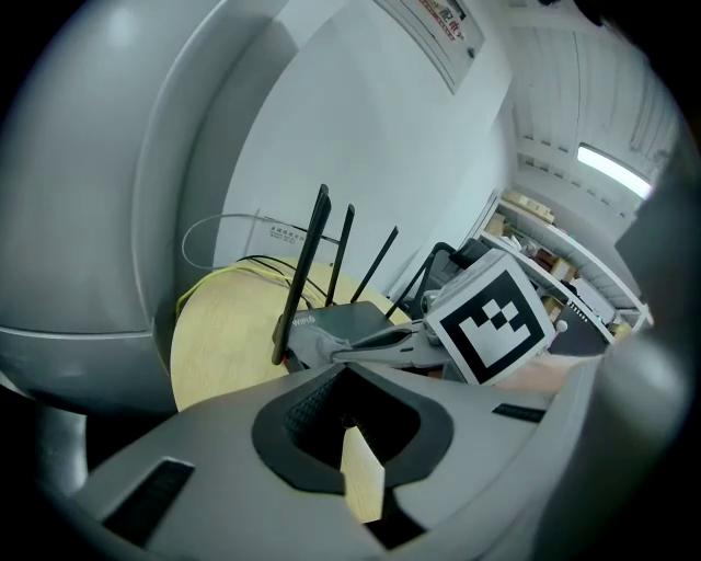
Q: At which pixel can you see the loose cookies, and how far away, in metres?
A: I can't spot any loose cookies.
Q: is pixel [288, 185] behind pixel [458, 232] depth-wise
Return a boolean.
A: false
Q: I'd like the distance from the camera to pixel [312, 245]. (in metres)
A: around 0.139 m
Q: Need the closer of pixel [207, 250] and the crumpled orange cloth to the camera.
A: I can't see the crumpled orange cloth here.
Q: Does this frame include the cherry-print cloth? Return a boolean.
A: false
